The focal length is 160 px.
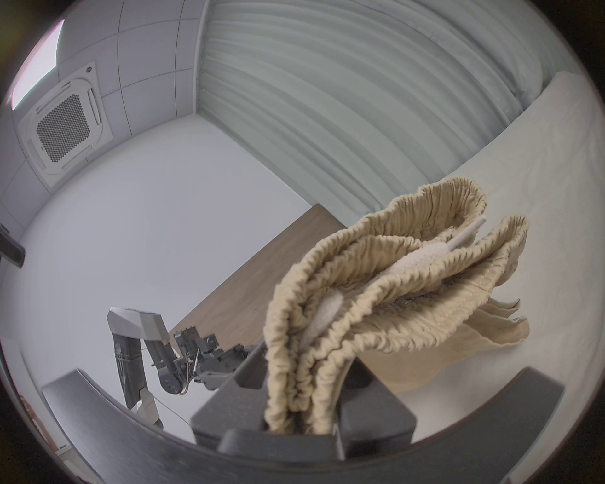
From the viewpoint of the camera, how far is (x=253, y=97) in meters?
1.083

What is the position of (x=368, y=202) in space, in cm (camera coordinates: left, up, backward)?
(-51.0, 30.6, -117.5)

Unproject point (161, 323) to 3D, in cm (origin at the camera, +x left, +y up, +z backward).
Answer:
(32.6, -18.7, -28.2)

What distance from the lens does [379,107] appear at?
70.4 centimetres

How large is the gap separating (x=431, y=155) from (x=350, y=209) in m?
0.703

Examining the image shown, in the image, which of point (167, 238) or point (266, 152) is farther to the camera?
point (266, 152)

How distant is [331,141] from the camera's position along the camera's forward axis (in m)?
1.038

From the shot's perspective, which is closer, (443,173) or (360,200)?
(443,173)

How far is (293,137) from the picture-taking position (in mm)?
1175

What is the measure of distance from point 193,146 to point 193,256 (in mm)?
1220

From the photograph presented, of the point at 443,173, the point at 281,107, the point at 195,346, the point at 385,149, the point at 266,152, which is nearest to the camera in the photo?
the point at 195,346

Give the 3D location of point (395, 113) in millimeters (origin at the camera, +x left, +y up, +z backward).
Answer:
(-520, 713, -675)

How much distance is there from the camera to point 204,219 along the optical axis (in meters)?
1.100

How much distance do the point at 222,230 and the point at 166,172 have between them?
0.826 metres

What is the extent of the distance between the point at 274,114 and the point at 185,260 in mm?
1287

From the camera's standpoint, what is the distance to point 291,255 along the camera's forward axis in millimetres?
1152

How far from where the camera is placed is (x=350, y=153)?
3.368 feet

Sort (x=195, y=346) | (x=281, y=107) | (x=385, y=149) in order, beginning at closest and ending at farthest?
(x=195, y=346) → (x=385, y=149) → (x=281, y=107)

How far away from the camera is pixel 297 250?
118.5 cm

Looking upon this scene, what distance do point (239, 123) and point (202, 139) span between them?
0.460 meters

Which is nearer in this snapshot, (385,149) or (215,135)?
(385,149)

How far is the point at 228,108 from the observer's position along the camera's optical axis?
127.7 centimetres

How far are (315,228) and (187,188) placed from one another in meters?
1.118
